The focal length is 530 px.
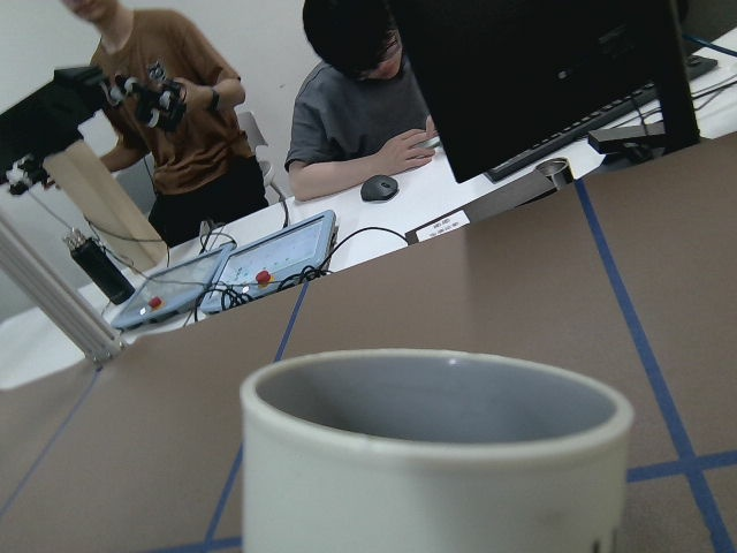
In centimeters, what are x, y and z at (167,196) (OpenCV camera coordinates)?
(-71.6, -27.7, 188.4)

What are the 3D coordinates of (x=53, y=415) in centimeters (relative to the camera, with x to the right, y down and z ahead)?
(-50.9, 22.6, 85.5)

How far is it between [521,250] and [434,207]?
44.1 centimetres

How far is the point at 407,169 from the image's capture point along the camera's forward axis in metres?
1.260

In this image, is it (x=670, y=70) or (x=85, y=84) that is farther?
(x=85, y=84)

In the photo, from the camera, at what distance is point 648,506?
330 mm

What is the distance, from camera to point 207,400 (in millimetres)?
672

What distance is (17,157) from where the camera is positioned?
144.7cm

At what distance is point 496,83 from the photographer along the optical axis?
681mm

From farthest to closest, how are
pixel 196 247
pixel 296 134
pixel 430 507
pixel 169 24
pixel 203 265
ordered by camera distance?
pixel 169 24 → pixel 196 247 → pixel 296 134 → pixel 203 265 → pixel 430 507

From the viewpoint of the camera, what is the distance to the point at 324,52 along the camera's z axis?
122.0cm

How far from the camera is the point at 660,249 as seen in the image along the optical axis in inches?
19.87

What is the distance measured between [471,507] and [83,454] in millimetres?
767

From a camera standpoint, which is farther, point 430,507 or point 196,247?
point 196,247

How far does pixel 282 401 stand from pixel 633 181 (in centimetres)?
59.0

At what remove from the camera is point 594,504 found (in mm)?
97

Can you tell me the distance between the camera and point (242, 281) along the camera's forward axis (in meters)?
1.116

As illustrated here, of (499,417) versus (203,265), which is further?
(203,265)

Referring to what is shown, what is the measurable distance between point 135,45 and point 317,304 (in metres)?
1.427

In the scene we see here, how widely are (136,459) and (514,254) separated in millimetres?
511

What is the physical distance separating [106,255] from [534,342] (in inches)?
51.03

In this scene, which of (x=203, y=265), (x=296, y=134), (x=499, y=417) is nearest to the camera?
(x=499, y=417)

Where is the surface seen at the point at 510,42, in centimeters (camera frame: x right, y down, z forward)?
(17.5, -28.9, 66.1)
